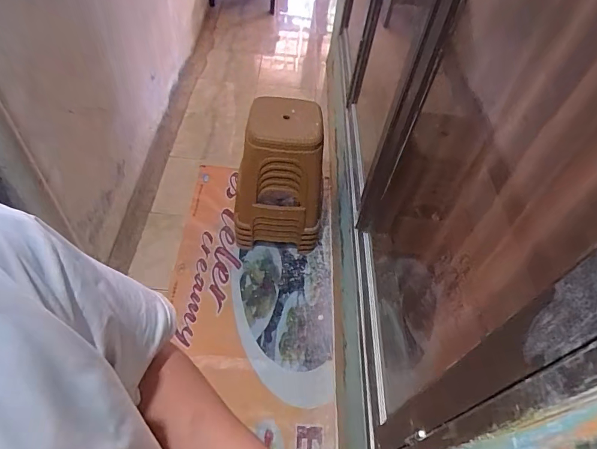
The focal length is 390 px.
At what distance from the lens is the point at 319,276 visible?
1.682m

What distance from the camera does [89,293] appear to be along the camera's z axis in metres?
0.287

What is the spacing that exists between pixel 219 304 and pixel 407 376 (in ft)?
2.549

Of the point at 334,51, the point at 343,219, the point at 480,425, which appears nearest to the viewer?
the point at 480,425

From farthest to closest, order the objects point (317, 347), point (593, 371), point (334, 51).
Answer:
point (334, 51), point (317, 347), point (593, 371)

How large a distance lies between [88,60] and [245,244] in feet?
2.927

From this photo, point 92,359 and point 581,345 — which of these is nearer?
point 92,359

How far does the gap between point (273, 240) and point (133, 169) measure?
708 millimetres

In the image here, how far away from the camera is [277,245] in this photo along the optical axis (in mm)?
1701

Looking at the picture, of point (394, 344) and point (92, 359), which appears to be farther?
point (394, 344)

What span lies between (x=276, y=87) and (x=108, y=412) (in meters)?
2.488

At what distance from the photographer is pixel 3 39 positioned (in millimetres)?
875

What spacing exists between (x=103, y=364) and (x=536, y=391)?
0.418m

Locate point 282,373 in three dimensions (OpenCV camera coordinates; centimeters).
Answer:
(-5.8, 54.0, 141.4)

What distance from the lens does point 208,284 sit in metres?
1.593

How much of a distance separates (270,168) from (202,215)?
579 mm

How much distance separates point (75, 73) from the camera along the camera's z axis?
4.170 ft

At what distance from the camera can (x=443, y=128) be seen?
1.337 meters

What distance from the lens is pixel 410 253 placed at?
171.8cm

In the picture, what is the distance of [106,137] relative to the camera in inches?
54.36

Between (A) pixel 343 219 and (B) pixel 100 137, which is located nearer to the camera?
(B) pixel 100 137

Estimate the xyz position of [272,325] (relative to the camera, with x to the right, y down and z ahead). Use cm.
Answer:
(-10.2, 39.4, 151.8)

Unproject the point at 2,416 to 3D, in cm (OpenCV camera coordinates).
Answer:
(-15.5, 10.0, 20.4)
